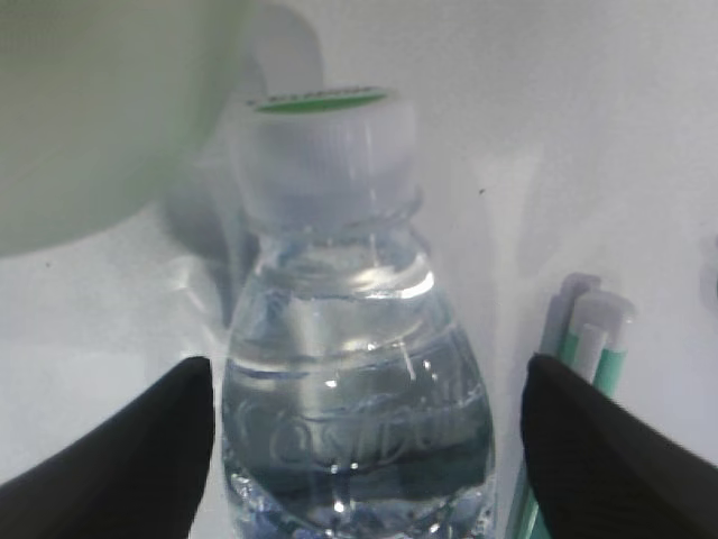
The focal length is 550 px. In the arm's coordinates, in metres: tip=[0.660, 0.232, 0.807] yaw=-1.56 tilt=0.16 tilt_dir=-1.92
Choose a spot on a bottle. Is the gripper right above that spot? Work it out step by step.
Bottle: pixel (352, 300)
Going straight down, the gripper lands at: (352, 328)
Offset right in the picture ≈ -0.002 m
Offset up in the picture ≈ 0.017 m
Picture right, in the arm's axes = (cos(yaw), sin(yaw)) = (cos(-1.56), sin(-1.56)) = (0.011, -1.000)
Picture up, in the arm's axes = (-sin(yaw), cos(yaw)) = (1.000, 0.011)
Move = offset right × picture right + offset up × picture up = -0.002 × (0.011, -1.000) + 0.017 × (1.000, 0.011) = (0.017, 0.002) m
Goal = tip + move = (0.660, 0.232) + (0.017, 0.002) = (0.677, 0.234) m
Distance to move = √(0.017² + 0.002²) = 0.017 m
Lined up (within 0.02 m)? 0.017 < 0.02, so yes
